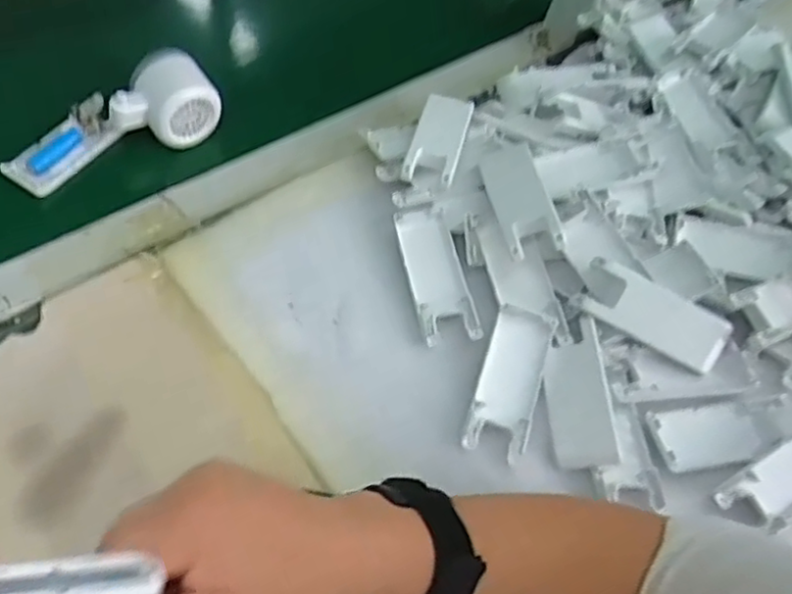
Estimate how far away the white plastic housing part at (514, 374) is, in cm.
46.2
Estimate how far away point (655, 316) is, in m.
0.471
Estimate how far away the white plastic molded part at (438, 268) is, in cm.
50.2
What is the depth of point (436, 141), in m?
0.549
